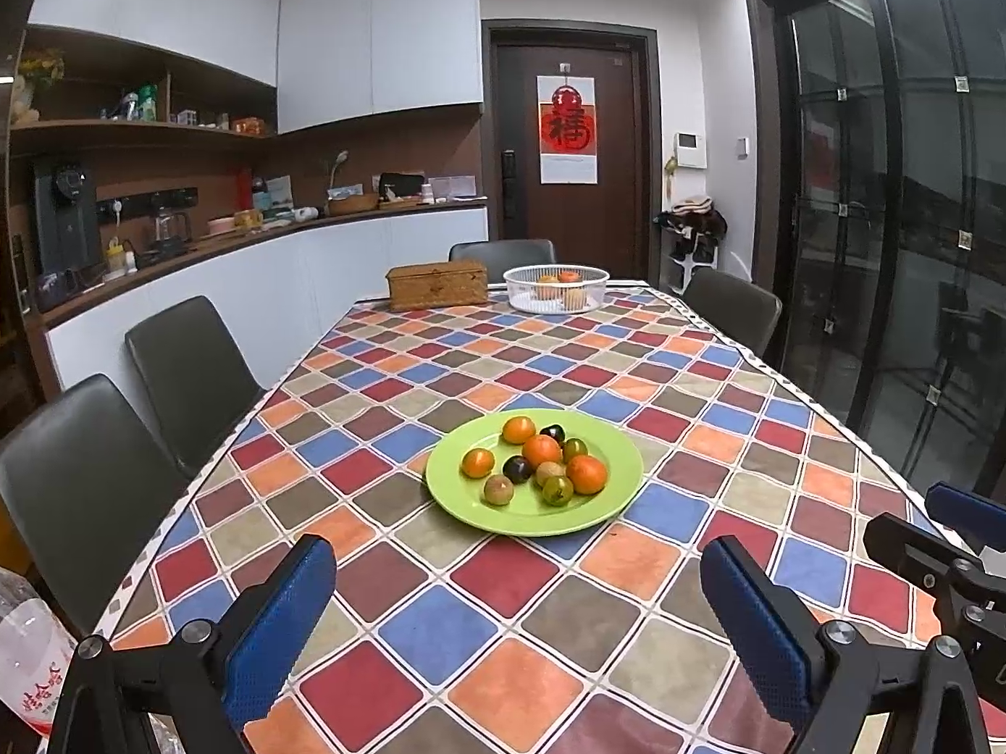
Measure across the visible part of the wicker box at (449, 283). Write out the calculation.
Physical size ≈ 25.0 cm
Opposite edges: (389, 289), (487, 280)
Apparent size = sqrt((487 - 389)^2 + (289 - 280)^2) = 98 px
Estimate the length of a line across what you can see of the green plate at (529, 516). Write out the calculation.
Physical size ≈ 21.8 cm
Opposite edges: (426, 472), (642, 472)
Apparent size = 642 - 426 = 216 px
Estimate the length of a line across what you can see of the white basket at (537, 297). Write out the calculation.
Physical size ≈ 23.2 cm
Opposite edges: (508, 289), (605, 289)
Apparent size = 605 - 508 = 97 px
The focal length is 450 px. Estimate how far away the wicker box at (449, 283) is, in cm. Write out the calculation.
Distance = focal length * physical size / apparent size = 450 * 25.0 / 98 = 114.8 cm
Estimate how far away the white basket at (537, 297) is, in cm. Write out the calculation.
Distance = focal length * physical size / apparent size = 450 * 23.2 / 97 = 107.6 cm
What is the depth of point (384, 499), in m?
0.436
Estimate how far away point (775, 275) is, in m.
1.804
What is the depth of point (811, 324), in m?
1.669
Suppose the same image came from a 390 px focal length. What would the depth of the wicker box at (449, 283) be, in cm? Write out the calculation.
Distance = focal length * physical size / apparent size = 390 * 25.0 / 98 = 99.5 cm
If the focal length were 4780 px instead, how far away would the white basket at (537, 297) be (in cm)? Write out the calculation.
Distance = focal length * physical size / apparent size = 4780 * 23.2 / 97 = 1143.3 cm
